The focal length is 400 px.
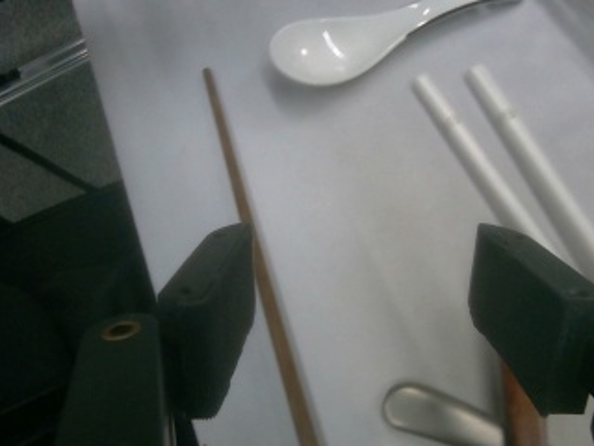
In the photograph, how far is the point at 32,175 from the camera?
3.557 feet

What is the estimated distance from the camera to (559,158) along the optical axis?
0.171 m

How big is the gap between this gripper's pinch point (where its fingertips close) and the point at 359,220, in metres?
0.073

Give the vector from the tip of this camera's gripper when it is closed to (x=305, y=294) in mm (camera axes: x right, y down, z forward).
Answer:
(-13, 25, 67)

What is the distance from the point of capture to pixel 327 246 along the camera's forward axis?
183mm

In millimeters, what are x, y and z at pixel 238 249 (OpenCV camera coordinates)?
(-12, 6, 89)

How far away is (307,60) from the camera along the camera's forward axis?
0.198 meters

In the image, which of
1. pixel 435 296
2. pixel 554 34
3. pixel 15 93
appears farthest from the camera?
pixel 15 93

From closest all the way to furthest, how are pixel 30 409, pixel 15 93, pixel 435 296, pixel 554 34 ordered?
pixel 435 296 → pixel 554 34 → pixel 30 409 → pixel 15 93

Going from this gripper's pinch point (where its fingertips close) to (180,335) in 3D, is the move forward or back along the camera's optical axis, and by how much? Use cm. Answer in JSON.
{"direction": "back", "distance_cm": 4.3}

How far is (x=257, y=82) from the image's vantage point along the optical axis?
21.9 cm

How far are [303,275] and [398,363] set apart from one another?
0.054m

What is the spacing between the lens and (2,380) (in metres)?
0.252

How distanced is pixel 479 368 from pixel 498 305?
3.39 inches

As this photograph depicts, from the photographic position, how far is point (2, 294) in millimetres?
283

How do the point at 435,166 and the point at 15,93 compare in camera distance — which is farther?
the point at 15,93

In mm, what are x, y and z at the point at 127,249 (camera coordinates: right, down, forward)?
(-125, 20, 308)

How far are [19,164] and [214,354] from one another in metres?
1.267

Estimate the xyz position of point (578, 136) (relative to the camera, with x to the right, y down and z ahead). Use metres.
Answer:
(0.127, -0.039, 0.172)

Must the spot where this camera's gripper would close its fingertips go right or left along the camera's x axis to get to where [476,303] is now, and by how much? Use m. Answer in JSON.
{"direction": "right", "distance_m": 0.026}

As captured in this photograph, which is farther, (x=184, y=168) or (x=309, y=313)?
(x=184, y=168)

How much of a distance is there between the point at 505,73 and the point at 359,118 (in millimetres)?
75

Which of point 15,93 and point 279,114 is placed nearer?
point 279,114

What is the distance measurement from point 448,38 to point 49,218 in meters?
0.331

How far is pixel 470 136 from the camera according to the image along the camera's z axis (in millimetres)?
184

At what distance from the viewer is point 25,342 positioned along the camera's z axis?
26.1 cm

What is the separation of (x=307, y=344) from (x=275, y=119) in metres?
0.112
